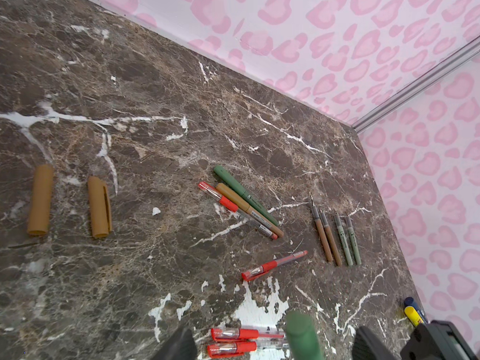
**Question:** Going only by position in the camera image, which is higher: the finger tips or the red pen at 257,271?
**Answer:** The red pen at 257,271.

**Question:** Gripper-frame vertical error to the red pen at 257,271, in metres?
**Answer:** 0.153 m down.

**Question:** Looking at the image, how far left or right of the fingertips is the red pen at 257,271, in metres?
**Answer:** 0.022 m left.

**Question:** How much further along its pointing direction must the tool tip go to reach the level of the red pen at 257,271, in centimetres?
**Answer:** Around 20.5 cm.

